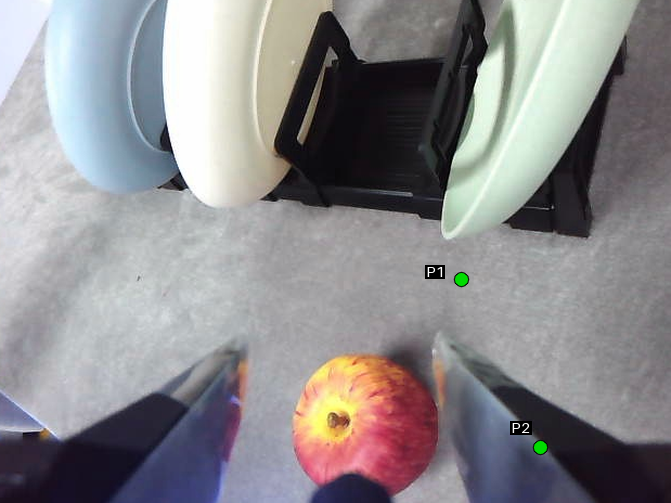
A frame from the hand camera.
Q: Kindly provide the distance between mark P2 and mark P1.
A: 22.3 cm.
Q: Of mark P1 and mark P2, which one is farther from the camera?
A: Mark P1.
